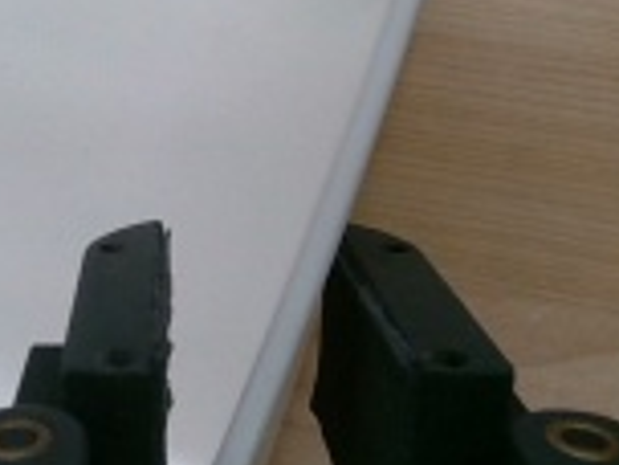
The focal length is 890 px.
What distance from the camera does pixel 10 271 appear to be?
189 mm

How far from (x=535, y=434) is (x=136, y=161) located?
14.7cm

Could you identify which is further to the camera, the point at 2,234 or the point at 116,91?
the point at 116,91

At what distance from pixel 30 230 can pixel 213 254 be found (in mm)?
43

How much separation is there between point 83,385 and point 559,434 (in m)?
0.040

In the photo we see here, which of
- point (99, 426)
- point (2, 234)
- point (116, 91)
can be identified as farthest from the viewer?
point (116, 91)

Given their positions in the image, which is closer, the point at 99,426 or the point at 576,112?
the point at 99,426

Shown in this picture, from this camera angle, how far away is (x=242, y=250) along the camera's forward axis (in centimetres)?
19.3

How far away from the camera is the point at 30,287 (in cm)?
18.7

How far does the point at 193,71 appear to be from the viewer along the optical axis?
22.1 cm

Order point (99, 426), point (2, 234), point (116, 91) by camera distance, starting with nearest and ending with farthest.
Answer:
point (99, 426)
point (2, 234)
point (116, 91)

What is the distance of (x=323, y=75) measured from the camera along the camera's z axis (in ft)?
0.726

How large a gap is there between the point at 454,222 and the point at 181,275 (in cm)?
5.9

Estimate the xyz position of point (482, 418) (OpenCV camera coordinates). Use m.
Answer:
(0.014, 0.016, 0.077)

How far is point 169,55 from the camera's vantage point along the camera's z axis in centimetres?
22.4

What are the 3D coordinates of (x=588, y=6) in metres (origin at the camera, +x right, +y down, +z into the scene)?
(0.067, -0.056, 0.232)

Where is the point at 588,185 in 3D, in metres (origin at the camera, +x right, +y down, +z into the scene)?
(0.059, -0.010, 0.202)

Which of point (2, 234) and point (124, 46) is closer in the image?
point (2, 234)

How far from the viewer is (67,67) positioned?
22.1cm

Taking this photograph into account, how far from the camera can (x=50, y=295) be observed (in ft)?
0.609

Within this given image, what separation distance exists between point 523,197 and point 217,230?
6.6 cm

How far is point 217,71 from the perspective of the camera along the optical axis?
0.221 metres

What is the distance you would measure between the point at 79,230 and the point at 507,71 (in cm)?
10.8
